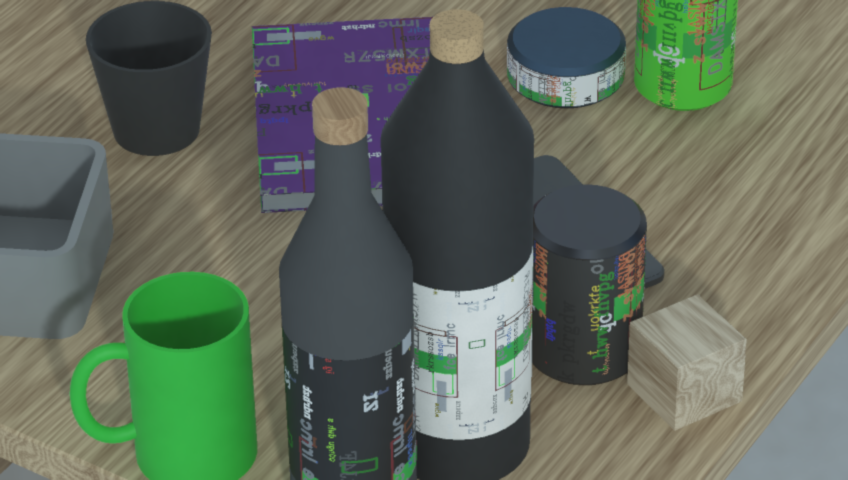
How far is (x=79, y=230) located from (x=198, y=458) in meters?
0.196

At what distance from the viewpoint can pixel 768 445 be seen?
296.8cm

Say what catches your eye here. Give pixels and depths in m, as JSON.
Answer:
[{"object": "bottle", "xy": [347, 316], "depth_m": 1.668}]

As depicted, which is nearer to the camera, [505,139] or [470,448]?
[505,139]

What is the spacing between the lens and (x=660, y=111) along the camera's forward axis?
2.125m

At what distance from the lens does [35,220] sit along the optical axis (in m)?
2.030

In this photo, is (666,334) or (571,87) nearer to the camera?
(666,334)

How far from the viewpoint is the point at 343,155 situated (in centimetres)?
162.7

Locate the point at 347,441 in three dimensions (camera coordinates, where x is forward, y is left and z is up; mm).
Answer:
(1726, 44, -116)

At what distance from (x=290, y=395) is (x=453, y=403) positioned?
0.350ft

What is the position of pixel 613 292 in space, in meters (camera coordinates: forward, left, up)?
(1.847, -0.117, -0.032)

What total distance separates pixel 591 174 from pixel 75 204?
1.164 feet

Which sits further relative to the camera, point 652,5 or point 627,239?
point 652,5

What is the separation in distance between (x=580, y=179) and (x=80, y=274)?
1.190 ft

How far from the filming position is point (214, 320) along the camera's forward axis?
182.8 centimetres

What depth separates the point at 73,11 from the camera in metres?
2.233

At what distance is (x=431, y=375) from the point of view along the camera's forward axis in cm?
177.0

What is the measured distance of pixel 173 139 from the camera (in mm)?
2084
